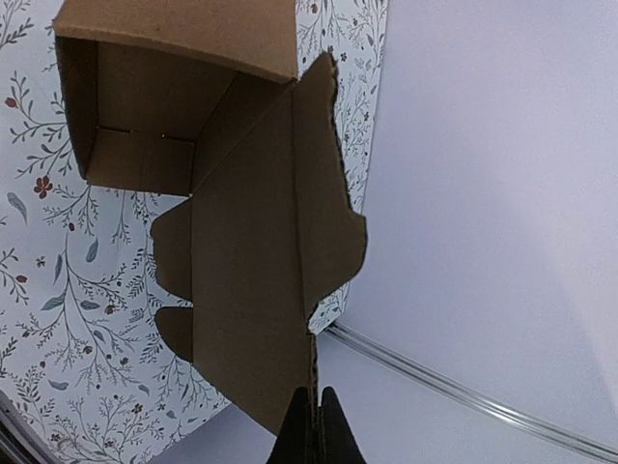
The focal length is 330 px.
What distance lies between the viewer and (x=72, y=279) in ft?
0.863

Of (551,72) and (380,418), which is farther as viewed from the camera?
(380,418)

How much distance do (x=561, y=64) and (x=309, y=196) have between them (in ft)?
1.889

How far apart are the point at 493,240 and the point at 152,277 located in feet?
1.884

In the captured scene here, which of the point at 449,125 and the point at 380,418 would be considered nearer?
the point at 449,125

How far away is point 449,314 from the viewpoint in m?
0.663

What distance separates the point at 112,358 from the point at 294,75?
0.374m

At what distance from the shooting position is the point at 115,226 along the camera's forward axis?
28.9 centimetres

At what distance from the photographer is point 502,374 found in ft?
2.008

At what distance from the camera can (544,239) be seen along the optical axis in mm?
498

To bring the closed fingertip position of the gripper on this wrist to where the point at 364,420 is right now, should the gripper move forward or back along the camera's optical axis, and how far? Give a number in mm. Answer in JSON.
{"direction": "back", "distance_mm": 22}

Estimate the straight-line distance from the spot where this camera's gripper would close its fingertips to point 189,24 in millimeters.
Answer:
132

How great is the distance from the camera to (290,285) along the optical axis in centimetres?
11.0

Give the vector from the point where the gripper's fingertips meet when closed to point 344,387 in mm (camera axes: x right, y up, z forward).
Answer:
(78, -314, 615)

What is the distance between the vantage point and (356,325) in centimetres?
83.8

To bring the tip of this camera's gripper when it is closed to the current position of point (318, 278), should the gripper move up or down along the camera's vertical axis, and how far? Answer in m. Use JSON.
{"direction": "up", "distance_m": 0.038}

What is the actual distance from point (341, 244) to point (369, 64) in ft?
1.852

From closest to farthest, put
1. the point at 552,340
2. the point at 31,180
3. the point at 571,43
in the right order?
the point at 31,180 → the point at 571,43 → the point at 552,340

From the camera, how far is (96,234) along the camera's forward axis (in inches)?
10.73

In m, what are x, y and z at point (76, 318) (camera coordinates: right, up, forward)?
(-0.243, -0.092, 0.275)

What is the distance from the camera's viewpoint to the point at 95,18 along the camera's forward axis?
7.7 cm

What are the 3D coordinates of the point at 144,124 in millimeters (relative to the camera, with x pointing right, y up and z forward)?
(-127, 81, 222)

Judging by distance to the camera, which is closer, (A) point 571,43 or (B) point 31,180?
(B) point 31,180

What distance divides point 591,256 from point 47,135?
77.3 cm

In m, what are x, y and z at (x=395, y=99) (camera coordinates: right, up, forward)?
(0.168, 0.258, 0.602)

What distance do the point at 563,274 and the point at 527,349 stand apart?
187 millimetres

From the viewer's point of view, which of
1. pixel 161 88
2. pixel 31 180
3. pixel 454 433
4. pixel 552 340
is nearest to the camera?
pixel 161 88
